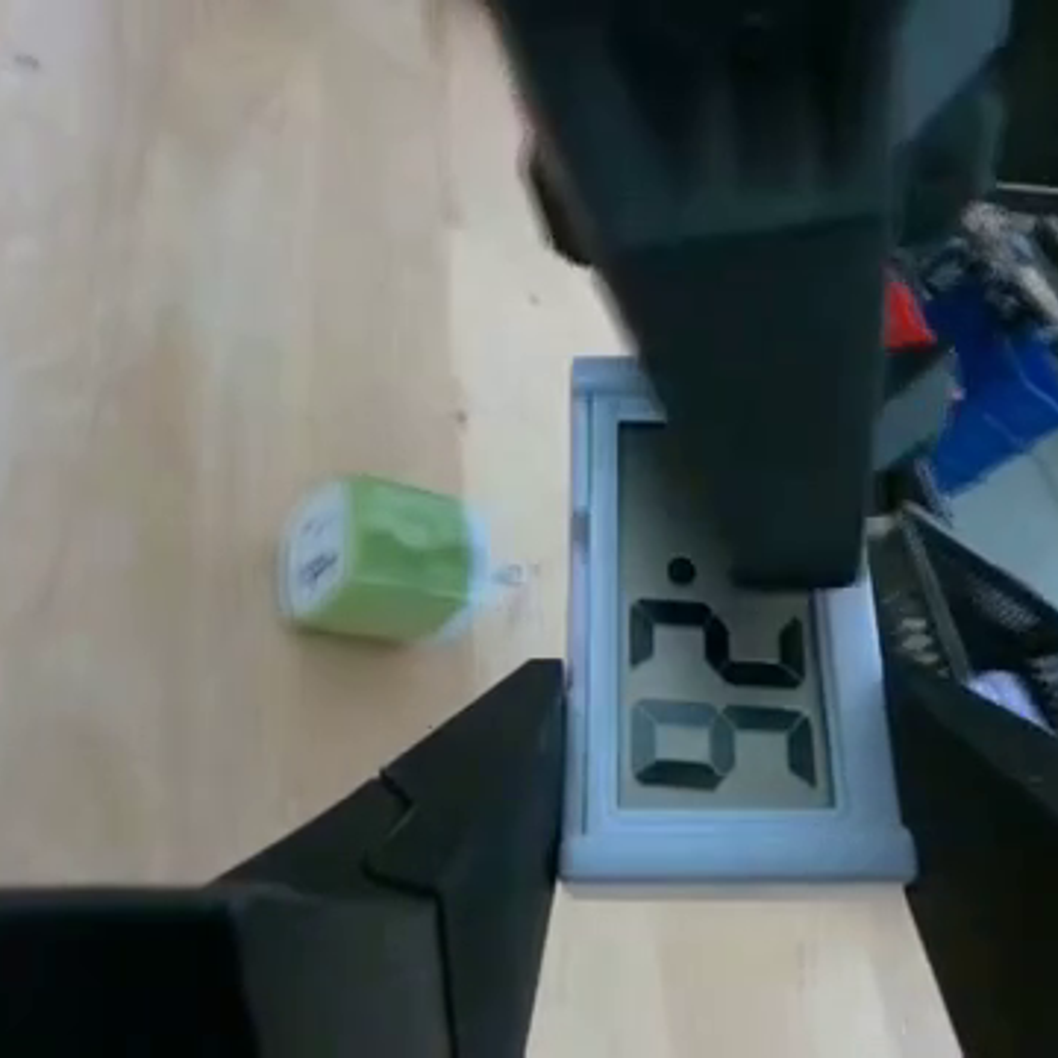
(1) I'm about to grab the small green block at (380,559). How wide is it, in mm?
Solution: I'd put it at 44 mm.
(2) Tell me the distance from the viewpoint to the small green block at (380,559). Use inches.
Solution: Somewhere near 7 in.
